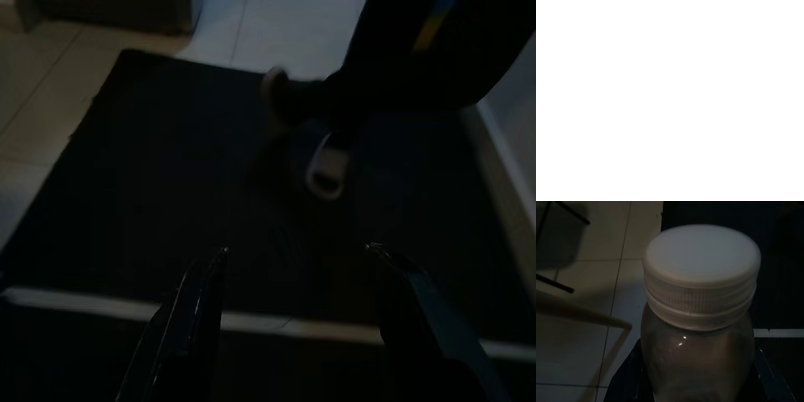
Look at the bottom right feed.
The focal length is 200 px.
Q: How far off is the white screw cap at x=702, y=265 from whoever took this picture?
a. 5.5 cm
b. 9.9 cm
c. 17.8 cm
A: a.
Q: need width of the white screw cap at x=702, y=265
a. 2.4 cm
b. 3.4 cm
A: b.
